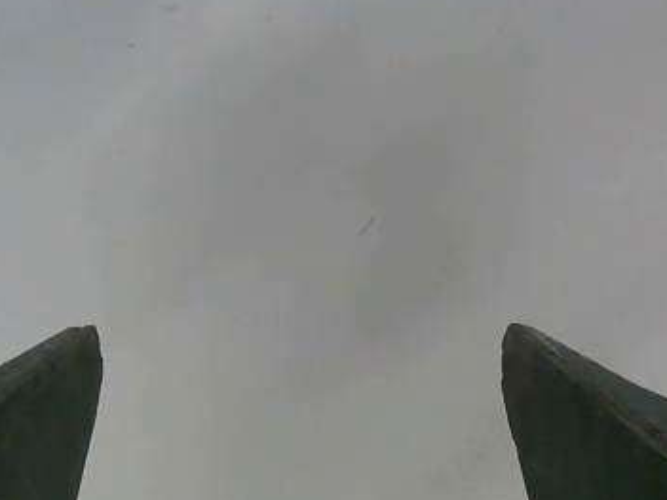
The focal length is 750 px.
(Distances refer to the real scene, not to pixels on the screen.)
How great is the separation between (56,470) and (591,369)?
88mm

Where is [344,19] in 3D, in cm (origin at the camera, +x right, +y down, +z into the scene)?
(0.5, -11.3, 36.7)

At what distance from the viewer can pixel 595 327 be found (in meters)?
0.330

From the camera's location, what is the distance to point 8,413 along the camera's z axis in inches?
4.03

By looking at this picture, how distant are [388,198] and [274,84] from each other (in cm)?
8.1

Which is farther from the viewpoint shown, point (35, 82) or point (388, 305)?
point (35, 82)

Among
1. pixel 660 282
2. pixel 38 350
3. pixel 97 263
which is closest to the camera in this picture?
pixel 38 350

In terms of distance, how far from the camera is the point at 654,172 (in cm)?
33.9

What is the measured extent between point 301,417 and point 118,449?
0.287ft

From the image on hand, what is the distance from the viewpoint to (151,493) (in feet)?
1.105

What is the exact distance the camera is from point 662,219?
33.5 centimetres

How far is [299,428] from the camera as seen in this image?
0.335 metres

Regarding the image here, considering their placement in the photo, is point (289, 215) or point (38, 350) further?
point (289, 215)

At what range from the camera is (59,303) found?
0.357 meters

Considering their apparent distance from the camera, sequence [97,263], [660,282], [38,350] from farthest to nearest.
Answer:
[97,263] → [660,282] → [38,350]

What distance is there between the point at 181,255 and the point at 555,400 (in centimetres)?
26.1

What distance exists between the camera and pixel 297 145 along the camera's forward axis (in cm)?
35.8

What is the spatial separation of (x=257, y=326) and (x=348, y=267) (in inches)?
1.98

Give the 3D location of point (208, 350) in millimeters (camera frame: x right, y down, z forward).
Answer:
(-59, 47, 345)

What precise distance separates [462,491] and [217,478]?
10.9 centimetres

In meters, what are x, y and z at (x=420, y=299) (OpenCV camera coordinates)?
(0.039, 0.022, 0.339)

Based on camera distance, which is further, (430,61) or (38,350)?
(430,61)

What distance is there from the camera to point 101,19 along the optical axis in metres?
0.380
